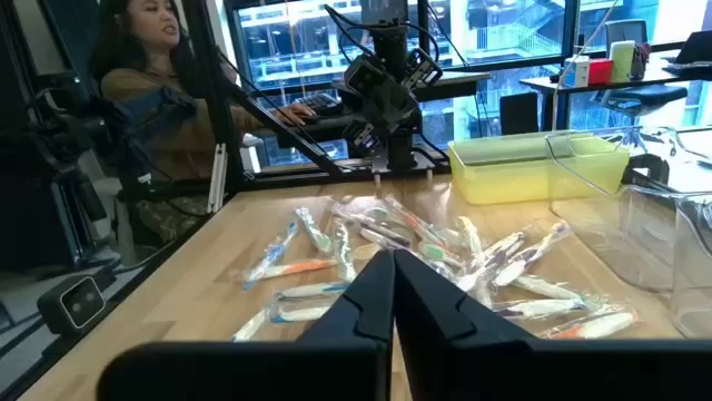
> How far is the spot at pixel (503,94) from where the picture was taken in centimeters? No need to be exact. Just the number.
361
> Which one is more distant from the lens: the spot at pixel (632,276) or the spot at pixel (250,31)?
spot at pixel (250,31)
> Estimate the camera's range to the spot at pixel (363,173). [centimeters] No need to be exact. Just the number.
75
> Can you tell how far the spot at pixel (523,39) is from the camera in centimeters? No need to be exact. Just the number.
358
> The spot at pixel (342,204) closer than the spot at pixel (600,348)?
No.
> dist the spot at pixel (250,31) to the spot at pixel (632,276) in centimeters? No need to be exact. Just the number.
399
